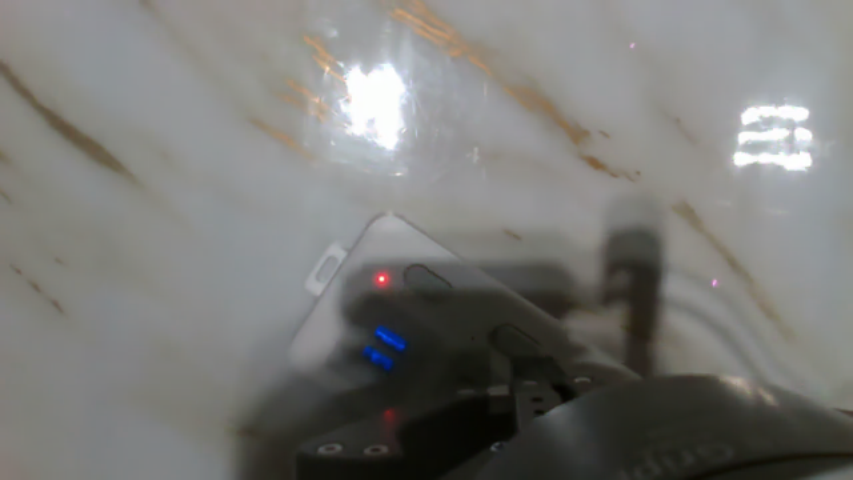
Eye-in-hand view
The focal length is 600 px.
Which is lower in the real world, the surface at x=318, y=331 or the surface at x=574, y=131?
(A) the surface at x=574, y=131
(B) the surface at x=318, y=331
A
